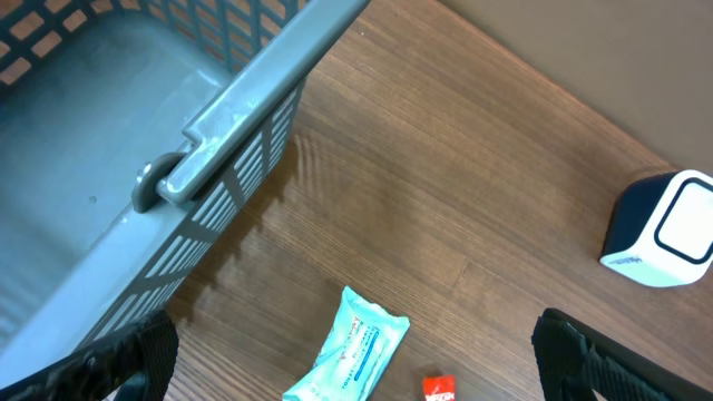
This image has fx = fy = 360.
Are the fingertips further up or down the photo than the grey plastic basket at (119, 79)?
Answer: down
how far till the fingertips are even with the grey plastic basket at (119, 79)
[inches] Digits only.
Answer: 12.0
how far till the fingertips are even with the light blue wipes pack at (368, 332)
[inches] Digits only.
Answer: 7.7
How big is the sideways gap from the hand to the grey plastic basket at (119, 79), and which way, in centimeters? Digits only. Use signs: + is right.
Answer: -23.8
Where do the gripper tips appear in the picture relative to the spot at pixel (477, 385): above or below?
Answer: above
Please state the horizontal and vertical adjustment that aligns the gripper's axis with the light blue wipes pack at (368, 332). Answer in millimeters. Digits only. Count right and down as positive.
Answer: (+12, +203)
